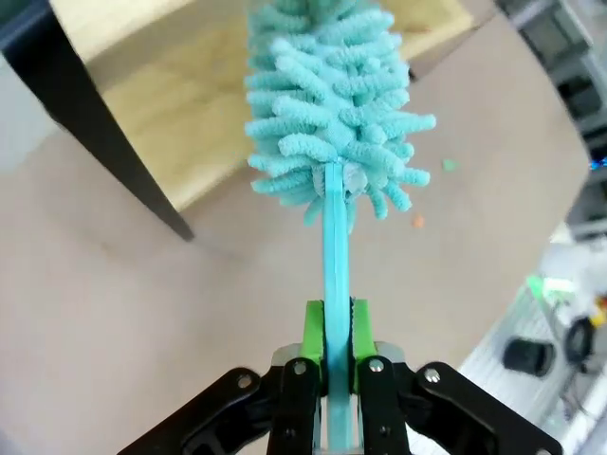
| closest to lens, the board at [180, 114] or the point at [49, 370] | the board at [180, 114] |
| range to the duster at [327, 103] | 12.6 centimeters |
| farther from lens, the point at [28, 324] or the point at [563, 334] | the point at [563, 334] |
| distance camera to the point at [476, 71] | 52.4 centimeters |
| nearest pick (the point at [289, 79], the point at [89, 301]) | the point at [289, 79] |
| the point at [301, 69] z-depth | 12.0 centimeters |
